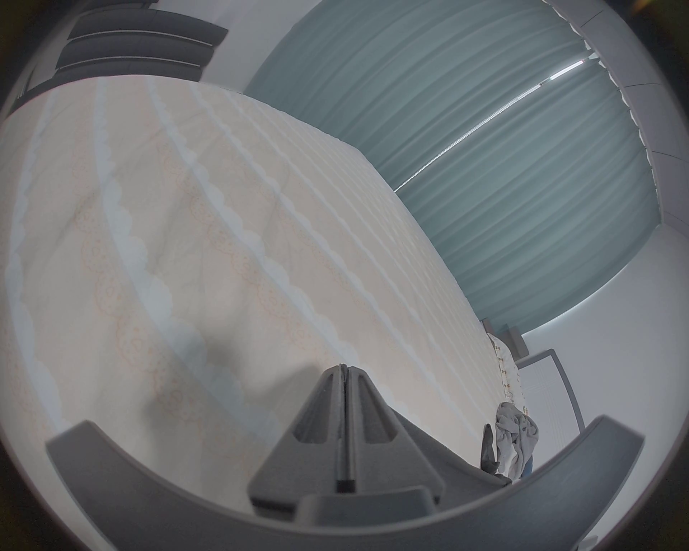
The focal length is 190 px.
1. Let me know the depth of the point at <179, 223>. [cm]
9.7 cm
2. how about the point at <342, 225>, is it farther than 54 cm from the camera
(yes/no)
no
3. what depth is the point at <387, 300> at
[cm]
24.6 cm
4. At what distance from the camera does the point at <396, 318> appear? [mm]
238 mm
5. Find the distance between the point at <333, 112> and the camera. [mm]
1125 mm
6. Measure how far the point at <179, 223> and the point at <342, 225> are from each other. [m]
0.205 m
